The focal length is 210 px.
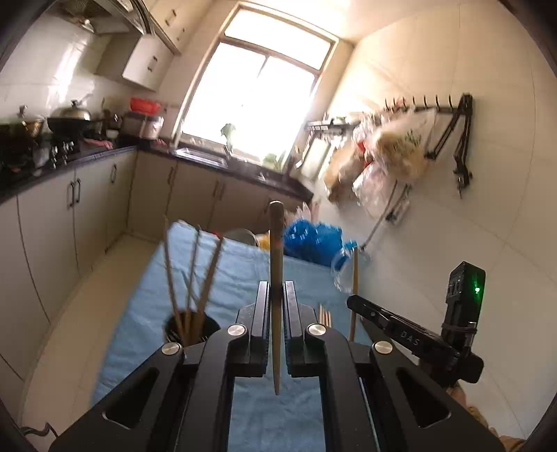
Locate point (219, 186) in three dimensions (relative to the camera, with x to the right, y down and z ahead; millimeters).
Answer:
(-431, -343, 1548)

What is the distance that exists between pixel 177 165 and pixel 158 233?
614 mm

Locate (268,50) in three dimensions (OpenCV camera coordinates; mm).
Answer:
(-87, -1882, 1607)

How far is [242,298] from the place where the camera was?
1.639 ft

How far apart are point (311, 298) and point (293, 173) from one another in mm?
1668

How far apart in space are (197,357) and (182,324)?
0.23m

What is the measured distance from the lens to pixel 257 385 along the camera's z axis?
11.80 inches

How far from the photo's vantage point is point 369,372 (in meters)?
0.06

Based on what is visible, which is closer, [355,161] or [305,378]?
[305,378]

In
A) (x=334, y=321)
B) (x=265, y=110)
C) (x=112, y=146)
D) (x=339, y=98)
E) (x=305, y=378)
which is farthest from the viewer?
(x=265, y=110)

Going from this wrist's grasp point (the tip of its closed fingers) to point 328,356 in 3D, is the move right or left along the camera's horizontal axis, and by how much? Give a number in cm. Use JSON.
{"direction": "right", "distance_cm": 1.8}

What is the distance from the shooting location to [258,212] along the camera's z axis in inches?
66.43

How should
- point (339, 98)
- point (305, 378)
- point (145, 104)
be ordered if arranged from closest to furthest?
point (305, 378) → point (145, 104) → point (339, 98)

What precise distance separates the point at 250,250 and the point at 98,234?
112.6 centimetres

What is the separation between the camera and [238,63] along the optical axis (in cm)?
165.7

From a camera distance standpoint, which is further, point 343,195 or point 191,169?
point 191,169

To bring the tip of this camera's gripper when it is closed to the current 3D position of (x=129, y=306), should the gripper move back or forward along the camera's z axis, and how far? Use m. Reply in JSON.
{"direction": "forward", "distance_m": 0.187}

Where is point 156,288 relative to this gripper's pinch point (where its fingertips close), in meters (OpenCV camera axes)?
(-0.258, 0.086, 0.265)

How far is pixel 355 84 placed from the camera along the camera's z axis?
1441mm

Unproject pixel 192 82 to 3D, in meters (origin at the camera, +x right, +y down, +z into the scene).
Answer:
(-0.816, -1.454, 1.584)

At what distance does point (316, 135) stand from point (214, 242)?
63.08 inches

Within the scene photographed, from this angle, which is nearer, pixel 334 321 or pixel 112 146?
pixel 334 321

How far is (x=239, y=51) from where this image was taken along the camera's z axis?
1.60 m

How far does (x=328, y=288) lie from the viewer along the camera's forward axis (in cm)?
71.0

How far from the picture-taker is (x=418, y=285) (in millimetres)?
629

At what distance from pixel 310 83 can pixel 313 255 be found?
1.90m

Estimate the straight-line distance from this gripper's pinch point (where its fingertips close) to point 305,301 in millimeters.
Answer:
494
